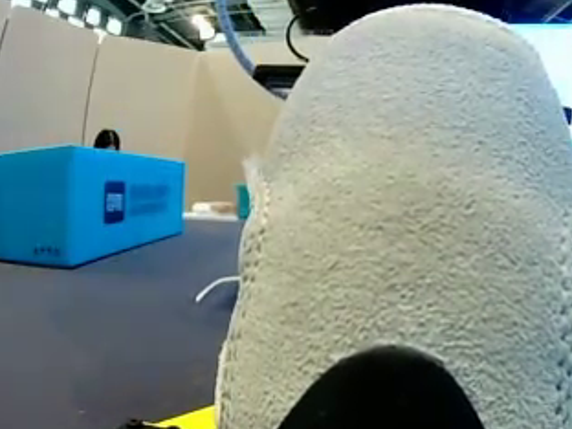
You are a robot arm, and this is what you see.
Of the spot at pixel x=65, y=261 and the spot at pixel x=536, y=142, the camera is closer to the spot at pixel x=536, y=142.
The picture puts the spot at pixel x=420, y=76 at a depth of 63 mm.
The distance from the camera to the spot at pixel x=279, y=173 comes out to 69 mm.
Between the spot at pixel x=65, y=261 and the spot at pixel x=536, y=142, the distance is 482 mm.
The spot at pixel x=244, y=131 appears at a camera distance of 2660 mm.
